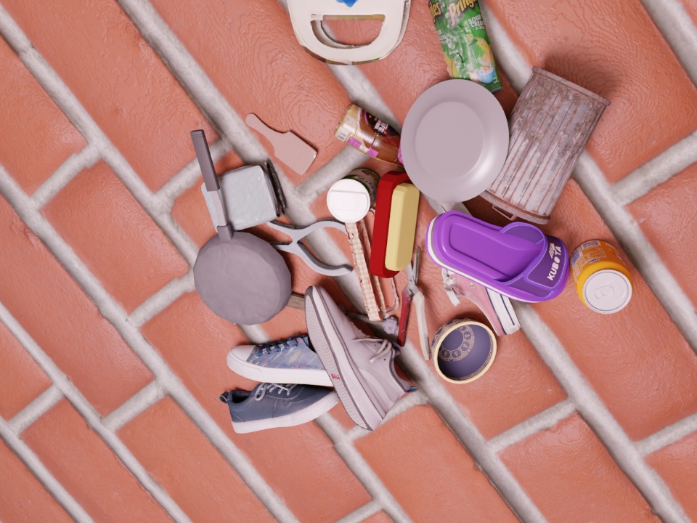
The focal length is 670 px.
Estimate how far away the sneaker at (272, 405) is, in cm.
122.2
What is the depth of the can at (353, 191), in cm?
105.5
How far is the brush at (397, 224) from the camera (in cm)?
107.1
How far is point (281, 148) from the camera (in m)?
1.10
